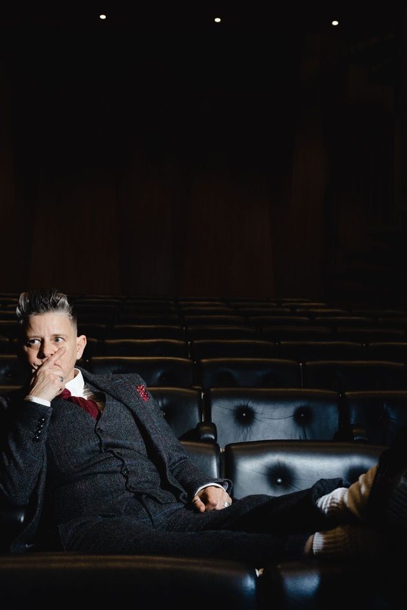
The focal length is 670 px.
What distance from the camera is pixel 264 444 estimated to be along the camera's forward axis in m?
1.43

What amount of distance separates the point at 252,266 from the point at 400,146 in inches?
110

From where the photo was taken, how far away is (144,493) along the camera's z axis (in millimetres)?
1300

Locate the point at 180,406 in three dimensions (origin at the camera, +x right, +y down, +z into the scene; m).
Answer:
(-0.07, 0.29, 1.93)

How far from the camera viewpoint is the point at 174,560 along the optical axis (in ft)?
2.75

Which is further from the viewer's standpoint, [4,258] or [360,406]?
[4,258]

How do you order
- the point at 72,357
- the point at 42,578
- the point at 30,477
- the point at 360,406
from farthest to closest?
the point at 360,406, the point at 72,357, the point at 30,477, the point at 42,578

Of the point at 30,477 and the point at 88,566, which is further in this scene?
the point at 30,477

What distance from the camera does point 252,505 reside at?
121cm

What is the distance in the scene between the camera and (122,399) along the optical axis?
1.45 m

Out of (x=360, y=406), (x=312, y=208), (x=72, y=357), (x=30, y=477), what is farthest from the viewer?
(x=312, y=208)

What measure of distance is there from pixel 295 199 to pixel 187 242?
5.11ft

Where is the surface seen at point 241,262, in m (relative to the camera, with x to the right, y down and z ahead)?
(0.52, -0.58, 9.25)

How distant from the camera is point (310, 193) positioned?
339 inches

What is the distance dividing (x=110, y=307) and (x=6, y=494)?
11.0ft

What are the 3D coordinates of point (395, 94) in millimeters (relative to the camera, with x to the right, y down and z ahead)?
(2034, -2225, 7258)

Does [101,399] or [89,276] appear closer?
[101,399]

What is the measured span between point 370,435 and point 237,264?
7.29 metres

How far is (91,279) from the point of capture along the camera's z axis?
910 cm

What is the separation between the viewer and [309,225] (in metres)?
8.60

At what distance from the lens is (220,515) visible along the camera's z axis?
1.24 meters

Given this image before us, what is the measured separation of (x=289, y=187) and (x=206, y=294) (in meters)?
1.79

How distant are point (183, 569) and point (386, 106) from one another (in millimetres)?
7693
